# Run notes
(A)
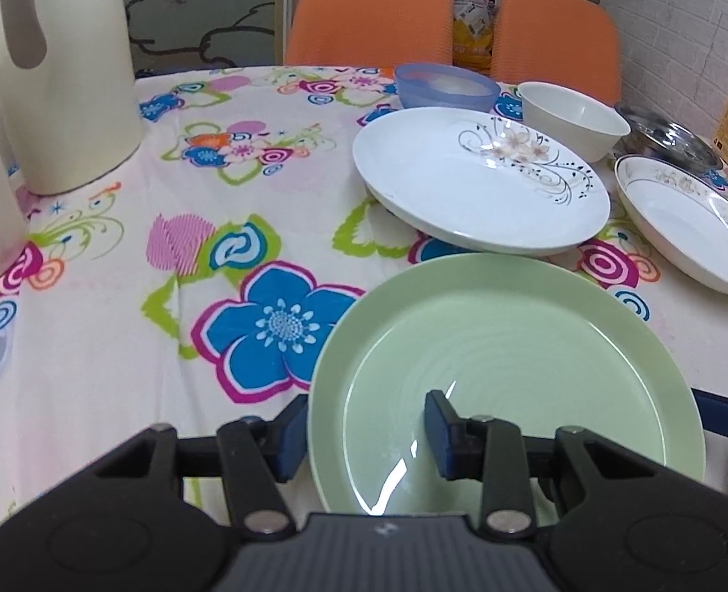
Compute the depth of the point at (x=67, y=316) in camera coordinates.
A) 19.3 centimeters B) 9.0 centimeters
A)
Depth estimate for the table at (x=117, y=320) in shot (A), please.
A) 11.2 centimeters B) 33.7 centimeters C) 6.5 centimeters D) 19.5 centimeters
D)
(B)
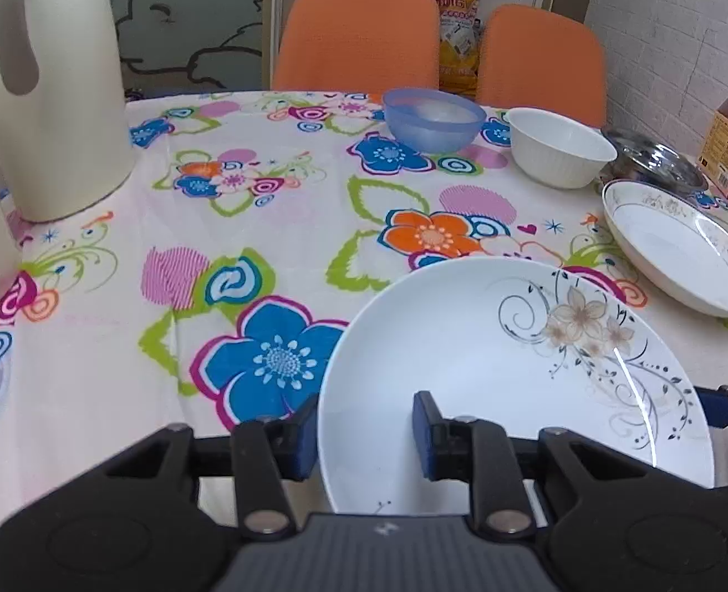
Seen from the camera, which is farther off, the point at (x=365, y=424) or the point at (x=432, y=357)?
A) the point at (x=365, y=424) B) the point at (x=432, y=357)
B)
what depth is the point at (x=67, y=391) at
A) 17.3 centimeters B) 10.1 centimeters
A)
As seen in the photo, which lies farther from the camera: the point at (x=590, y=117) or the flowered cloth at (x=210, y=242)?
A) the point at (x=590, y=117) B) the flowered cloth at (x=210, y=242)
A)
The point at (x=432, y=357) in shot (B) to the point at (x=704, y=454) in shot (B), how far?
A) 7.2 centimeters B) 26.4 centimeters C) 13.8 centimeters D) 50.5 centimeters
C)
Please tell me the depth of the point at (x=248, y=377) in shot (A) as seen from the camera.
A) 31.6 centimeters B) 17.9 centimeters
B)
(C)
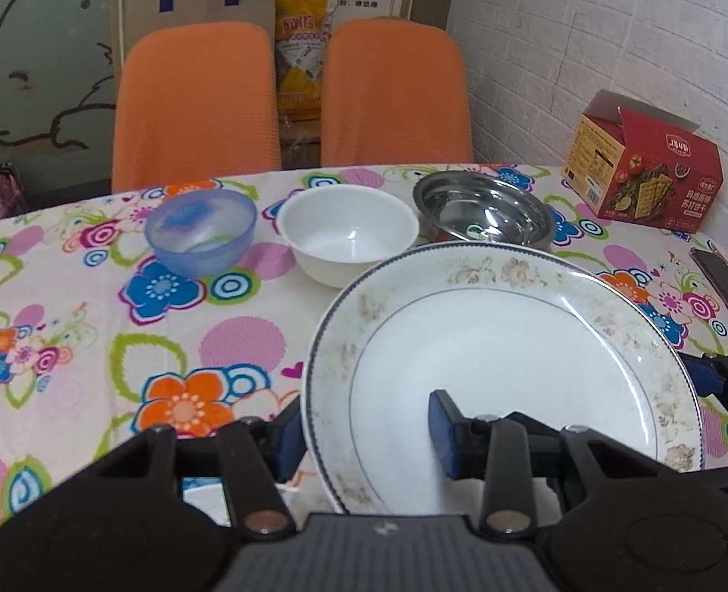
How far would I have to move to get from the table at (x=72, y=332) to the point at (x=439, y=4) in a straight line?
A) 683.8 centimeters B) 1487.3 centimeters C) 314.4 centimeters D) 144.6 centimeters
D)
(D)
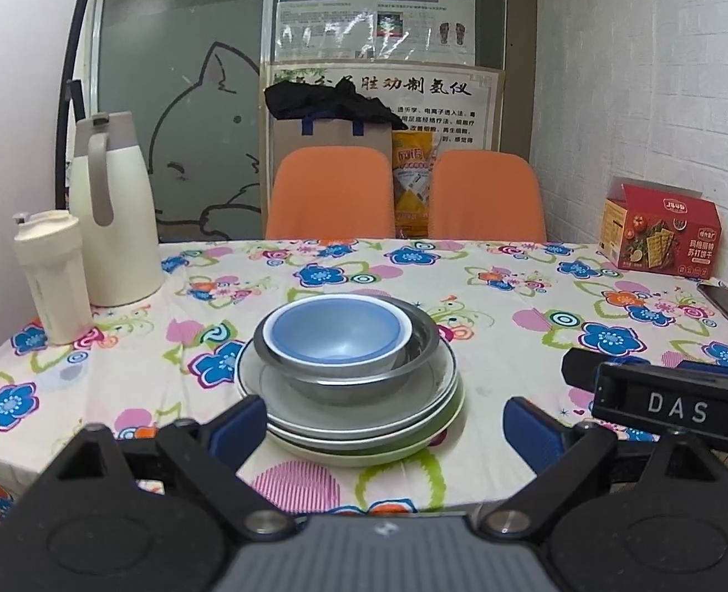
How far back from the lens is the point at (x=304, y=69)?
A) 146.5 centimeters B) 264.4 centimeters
A)
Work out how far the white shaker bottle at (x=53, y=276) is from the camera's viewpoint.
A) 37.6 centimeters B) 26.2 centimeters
A)
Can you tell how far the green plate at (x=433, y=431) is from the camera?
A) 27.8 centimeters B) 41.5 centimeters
A)
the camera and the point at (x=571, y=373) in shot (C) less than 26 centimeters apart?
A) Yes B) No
A)
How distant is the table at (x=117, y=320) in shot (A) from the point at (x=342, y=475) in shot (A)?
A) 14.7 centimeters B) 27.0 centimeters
A)
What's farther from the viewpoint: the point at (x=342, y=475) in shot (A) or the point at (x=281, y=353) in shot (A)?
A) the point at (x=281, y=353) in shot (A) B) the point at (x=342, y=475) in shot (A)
A)
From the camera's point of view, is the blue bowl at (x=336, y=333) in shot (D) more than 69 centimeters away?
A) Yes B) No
B)
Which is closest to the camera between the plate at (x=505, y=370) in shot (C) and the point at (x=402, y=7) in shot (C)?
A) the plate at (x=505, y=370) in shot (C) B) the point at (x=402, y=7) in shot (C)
A)
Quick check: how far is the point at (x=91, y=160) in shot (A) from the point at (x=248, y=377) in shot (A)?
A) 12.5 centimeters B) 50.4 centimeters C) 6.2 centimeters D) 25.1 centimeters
D)
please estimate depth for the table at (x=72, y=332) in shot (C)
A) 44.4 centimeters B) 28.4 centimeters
B)
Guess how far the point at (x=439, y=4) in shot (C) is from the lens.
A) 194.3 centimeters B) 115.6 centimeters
B)
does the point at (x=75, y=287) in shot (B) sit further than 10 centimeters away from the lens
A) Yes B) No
A)
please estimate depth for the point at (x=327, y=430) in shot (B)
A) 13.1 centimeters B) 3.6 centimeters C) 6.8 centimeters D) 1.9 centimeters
A)
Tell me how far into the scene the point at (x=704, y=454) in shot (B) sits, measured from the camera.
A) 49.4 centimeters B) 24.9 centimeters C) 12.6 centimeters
C)
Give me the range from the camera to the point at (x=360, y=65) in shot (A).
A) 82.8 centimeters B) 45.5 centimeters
A)
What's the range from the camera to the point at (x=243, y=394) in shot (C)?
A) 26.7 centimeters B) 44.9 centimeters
A)
